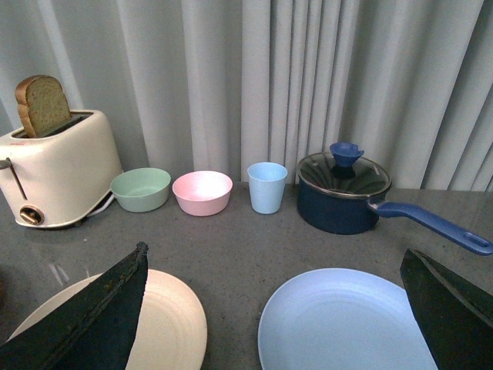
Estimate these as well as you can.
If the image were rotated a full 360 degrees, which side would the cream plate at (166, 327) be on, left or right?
left
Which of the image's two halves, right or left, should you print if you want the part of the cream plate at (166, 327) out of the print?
right
